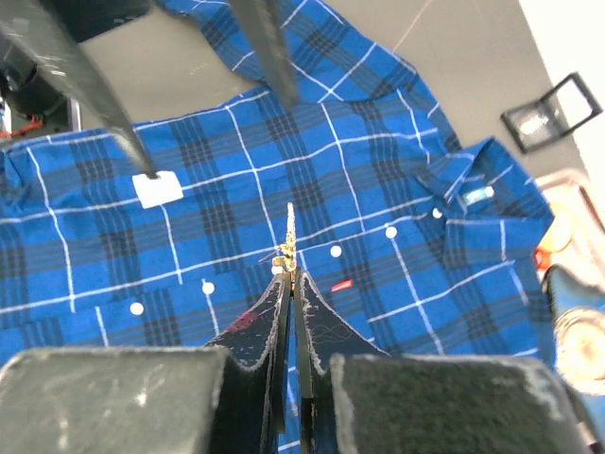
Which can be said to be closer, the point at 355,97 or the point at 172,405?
the point at 172,405

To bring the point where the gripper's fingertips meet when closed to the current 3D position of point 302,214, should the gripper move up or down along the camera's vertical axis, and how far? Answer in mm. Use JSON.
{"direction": "up", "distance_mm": 41}

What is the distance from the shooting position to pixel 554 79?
0.578 m

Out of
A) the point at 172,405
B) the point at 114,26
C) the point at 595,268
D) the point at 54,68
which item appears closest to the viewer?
the point at 172,405

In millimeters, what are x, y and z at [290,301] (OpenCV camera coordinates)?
(-4, 22, 115)

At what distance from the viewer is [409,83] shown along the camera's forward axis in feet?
1.748

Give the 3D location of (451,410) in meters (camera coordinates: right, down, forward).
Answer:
(0.013, 0.015, 0.031)

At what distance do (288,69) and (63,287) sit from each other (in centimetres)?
40.7

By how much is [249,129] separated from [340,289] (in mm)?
246

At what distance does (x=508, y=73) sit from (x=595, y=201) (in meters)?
0.232

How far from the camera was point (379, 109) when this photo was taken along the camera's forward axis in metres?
0.527

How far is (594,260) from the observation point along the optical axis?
50.8 centimetres

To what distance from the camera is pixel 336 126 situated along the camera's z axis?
501mm

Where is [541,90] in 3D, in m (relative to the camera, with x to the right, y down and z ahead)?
(0.373, -0.218, 0.572)

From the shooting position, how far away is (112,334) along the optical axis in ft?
1.386

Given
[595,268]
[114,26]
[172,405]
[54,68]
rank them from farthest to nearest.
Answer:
[595,268], [114,26], [54,68], [172,405]

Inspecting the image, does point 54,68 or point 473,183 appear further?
point 473,183

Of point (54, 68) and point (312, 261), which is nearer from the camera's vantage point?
point (54, 68)

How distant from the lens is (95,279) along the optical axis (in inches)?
17.18

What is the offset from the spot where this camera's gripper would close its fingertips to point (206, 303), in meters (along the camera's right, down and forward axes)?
(-0.110, 0.067, 0.291)

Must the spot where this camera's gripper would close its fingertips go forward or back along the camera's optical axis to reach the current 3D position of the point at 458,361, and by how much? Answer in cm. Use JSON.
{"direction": "back", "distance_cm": 11.5}

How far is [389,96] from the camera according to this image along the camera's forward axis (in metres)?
0.538

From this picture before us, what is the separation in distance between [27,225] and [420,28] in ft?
2.009

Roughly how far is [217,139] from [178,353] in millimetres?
490

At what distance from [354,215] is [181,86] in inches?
11.79

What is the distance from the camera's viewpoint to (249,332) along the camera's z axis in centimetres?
8.7

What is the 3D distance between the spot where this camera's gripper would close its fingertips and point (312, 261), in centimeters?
30.5
